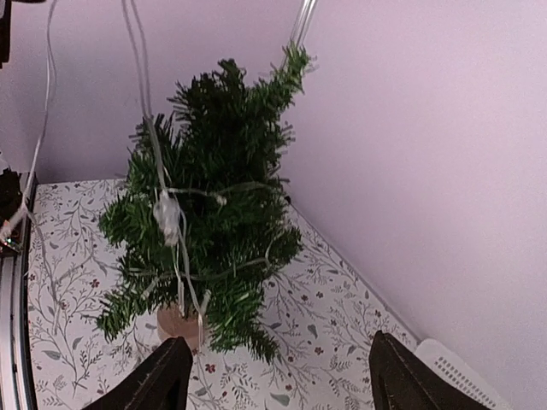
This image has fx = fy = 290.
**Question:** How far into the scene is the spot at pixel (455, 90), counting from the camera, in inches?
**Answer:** 18.7 inches.

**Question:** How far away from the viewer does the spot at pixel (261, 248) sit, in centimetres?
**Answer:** 27.0 centimetres.

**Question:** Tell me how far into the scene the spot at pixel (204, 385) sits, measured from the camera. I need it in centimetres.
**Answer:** 37.0 centimetres.

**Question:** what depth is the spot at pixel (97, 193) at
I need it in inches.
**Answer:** 25.4 inches.

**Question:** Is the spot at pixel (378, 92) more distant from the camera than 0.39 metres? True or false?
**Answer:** True.

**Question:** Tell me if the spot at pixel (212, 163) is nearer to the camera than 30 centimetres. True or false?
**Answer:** True.

